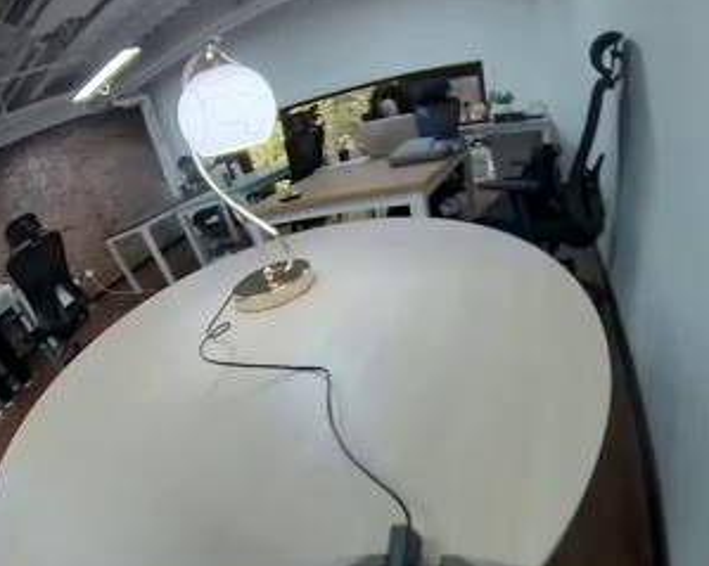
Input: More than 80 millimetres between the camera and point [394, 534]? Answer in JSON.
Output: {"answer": true}
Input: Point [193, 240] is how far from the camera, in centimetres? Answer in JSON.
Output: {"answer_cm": 340.2}
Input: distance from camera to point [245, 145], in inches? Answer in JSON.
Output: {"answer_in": 19.9}
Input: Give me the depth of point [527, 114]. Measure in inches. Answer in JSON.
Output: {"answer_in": 116.3}
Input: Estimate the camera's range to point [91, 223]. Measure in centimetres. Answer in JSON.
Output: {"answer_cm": 489.7}
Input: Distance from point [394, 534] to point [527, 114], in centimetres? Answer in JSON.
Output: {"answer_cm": 354.8}
